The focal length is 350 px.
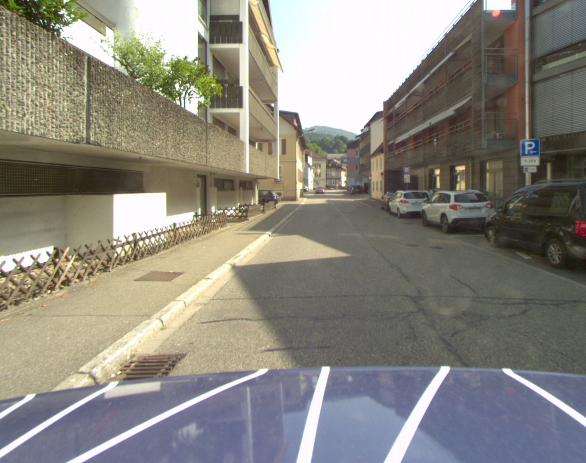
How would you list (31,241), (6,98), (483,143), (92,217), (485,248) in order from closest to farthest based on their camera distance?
1. (6,98)
2. (31,241)
3. (92,217)
4. (485,248)
5. (483,143)

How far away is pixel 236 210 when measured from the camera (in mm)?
20439

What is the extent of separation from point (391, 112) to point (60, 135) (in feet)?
107

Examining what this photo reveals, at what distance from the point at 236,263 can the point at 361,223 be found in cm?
925

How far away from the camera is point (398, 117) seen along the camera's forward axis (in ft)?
114

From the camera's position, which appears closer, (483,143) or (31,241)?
(31,241)

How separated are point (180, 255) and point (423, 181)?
2339 centimetres

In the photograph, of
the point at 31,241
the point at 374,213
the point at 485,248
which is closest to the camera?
the point at 31,241

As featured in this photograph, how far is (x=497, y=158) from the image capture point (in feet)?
54.2

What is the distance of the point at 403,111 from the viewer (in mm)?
33510

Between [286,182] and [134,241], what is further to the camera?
[286,182]

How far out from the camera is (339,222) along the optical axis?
1658cm

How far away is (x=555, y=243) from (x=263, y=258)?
6.63 meters

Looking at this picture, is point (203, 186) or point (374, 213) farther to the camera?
point (374, 213)

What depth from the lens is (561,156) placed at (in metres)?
14.5

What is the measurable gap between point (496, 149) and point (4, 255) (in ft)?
54.9

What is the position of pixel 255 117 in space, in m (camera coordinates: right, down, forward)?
(-1.71, -5.42, 16.55)

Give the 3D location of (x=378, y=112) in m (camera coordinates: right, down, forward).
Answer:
(13.29, -18.06, 50.86)

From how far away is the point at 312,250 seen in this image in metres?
9.90

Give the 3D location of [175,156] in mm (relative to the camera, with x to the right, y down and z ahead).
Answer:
(-2642, -1743, 8273)

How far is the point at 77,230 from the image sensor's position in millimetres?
7413

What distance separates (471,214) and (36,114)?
12.1 meters

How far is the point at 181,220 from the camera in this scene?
12570 mm
